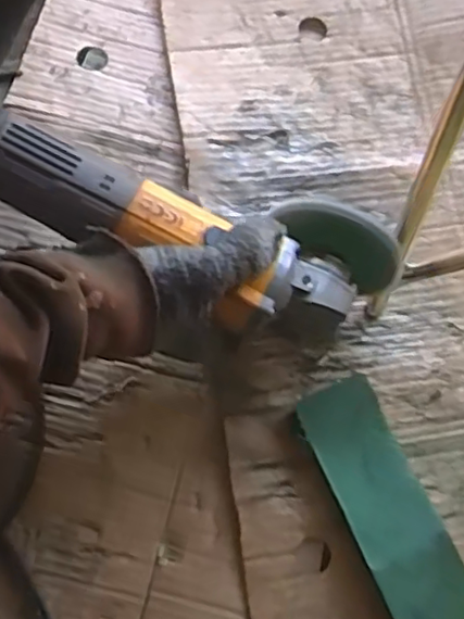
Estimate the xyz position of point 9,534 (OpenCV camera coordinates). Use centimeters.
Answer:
(-14.9, 15.0, 45.4)

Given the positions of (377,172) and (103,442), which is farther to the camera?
(377,172)

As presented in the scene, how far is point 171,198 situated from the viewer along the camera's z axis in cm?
44.2

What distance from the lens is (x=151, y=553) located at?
18.77 inches

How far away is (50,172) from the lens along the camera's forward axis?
1.378 ft

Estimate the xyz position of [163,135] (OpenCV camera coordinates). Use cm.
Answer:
(-5.7, -14.6, 56.1)

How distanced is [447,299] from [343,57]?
0.233 meters

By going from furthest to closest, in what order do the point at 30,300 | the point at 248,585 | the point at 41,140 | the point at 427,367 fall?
the point at 427,367
the point at 248,585
the point at 41,140
the point at 30,300

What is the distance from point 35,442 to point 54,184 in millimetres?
188

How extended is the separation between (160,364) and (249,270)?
138 mm

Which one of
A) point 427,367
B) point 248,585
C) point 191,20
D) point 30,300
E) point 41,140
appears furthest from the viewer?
point 191,20

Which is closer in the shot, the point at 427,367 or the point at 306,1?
the point at 427,367

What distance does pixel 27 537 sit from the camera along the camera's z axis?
465mm

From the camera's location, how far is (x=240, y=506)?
0.485m

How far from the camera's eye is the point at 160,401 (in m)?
0.508

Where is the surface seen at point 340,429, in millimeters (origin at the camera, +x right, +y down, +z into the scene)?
(76, 84, 485)

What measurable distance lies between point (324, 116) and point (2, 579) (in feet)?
1.428

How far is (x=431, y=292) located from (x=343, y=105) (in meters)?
0.180

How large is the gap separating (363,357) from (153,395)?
0.162 m

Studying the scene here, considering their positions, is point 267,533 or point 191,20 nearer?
point 267,533

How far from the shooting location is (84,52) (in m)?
0.579

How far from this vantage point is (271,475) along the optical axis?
0.493 metres

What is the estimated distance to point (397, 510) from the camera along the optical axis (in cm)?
46.5
